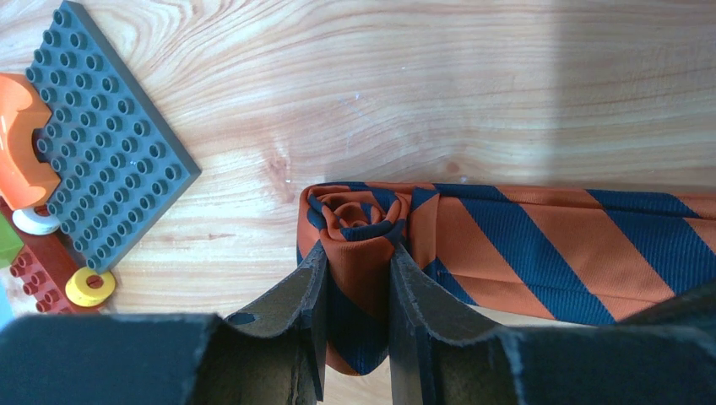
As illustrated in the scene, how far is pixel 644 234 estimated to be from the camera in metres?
0.139

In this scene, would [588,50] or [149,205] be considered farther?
[149,205]

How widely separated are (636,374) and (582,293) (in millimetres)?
137

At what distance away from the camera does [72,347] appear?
33 millimetres

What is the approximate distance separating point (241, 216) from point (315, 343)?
0.482ft

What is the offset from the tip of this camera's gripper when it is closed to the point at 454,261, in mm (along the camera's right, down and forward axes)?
(42, 8, 16)

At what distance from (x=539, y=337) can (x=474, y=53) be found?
143mm

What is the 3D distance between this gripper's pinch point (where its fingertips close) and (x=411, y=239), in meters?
0.023

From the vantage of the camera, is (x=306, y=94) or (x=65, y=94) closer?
(x=306, y=94)

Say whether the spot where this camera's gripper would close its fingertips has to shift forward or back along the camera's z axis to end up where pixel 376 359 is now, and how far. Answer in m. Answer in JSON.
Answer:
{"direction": "back", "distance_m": 0.022}

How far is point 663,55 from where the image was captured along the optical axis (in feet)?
0.427

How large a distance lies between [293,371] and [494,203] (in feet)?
0.397

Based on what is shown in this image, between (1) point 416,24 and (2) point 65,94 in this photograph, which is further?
(2) point 65,94

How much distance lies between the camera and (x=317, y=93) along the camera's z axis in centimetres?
18.0

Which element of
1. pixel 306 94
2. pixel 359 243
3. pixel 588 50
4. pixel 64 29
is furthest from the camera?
pixel 64 29

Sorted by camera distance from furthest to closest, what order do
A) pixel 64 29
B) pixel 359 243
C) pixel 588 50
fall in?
pixel 64 29, pixel 588 50, pixel 359 243

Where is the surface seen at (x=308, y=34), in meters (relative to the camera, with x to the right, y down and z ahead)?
(-0.027, -0.082, 0.175)

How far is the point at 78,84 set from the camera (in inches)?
8.67

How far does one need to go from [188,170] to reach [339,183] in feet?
0.316

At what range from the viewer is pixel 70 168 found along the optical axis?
0.246 m

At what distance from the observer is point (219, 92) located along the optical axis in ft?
0.657

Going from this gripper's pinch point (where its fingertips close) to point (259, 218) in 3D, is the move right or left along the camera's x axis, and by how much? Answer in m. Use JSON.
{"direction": "left", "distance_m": 0.059}

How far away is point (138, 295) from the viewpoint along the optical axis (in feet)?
0.880

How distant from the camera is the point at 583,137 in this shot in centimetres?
14.5

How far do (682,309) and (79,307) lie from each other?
0.329 m

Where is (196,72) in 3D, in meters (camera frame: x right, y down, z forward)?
(-0.094, -0.075, 0.202)

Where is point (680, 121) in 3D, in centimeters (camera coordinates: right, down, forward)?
(11.6, -3.1, 13.3)
